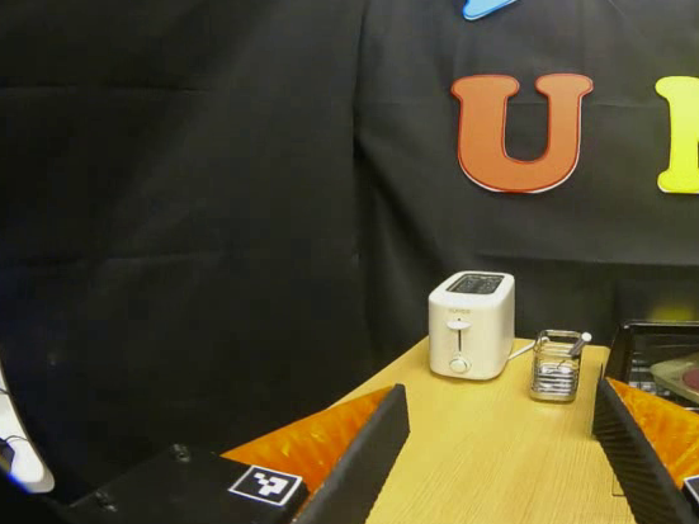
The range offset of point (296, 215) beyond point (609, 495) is 59.5 cm.
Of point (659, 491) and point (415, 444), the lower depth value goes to point (659, 491).
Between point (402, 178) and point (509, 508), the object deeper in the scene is point (402, 178).
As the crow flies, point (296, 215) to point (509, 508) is 74.6 cm.
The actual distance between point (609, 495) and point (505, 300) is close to 36.9 cm.
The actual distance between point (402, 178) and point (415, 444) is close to 67.1 cm.
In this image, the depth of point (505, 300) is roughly 59.0 cm.
